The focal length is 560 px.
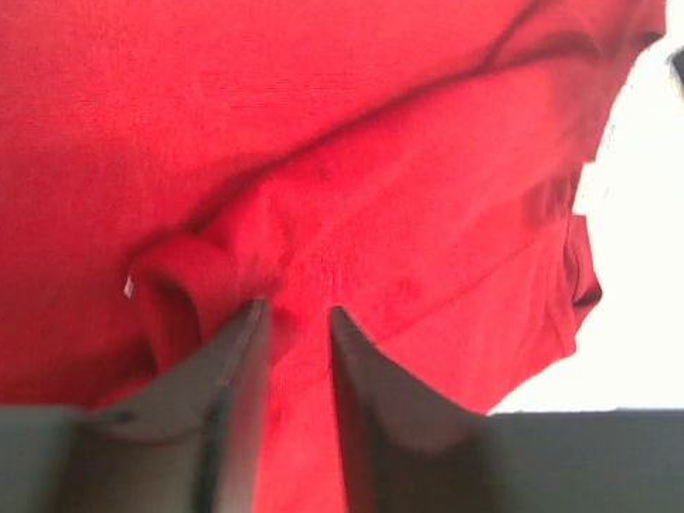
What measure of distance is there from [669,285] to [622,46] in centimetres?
29.9

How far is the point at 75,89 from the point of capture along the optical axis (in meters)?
0.109

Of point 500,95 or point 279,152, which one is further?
point 500,95

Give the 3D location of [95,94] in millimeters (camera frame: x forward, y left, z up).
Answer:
(112, 52, 34)

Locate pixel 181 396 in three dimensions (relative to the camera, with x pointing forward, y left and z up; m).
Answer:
(0.082, 0.024, -0.021)

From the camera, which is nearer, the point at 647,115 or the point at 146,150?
the point at 146,150

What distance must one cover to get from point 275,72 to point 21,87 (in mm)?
61

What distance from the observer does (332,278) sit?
0.563 feet

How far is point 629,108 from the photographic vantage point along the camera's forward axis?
0.305 m

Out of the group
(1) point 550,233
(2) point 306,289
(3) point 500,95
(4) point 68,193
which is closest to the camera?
(4) point 68,193

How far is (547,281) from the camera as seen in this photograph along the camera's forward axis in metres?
0.293

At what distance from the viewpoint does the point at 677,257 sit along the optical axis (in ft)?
1.543

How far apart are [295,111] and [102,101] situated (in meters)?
0.052

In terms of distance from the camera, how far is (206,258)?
0.131 m

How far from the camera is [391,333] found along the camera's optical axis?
0.211 m

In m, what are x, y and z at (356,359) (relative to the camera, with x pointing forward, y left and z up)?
(0.104, -0.002, -0.019)

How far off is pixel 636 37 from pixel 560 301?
0.135m

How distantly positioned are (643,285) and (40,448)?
47.4 cm

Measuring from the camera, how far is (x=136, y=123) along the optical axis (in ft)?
0.394

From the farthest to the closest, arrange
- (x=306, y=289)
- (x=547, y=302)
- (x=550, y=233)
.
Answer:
1. (x=547, y=302)
2. (x=550, y=233)
3. (x=306, y=289)

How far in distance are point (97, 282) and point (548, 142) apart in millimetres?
187

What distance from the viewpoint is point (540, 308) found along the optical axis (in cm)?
29.9

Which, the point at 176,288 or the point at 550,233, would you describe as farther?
the point at 550,233
